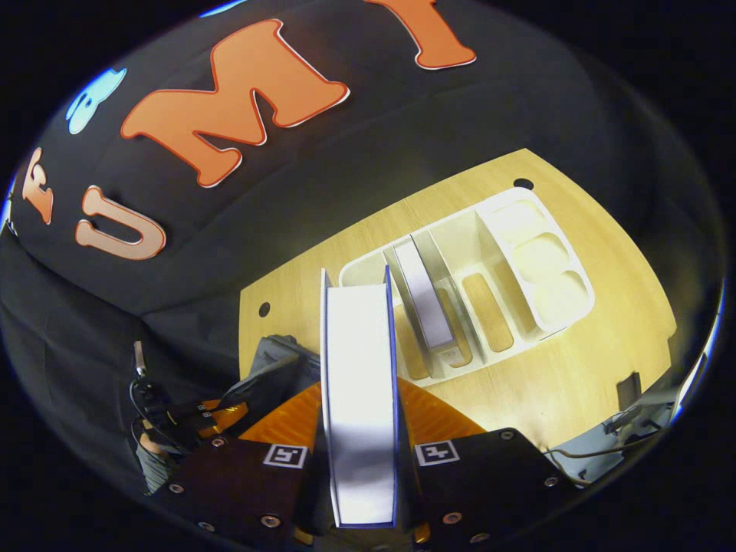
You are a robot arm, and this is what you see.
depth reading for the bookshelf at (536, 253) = 291 mm.
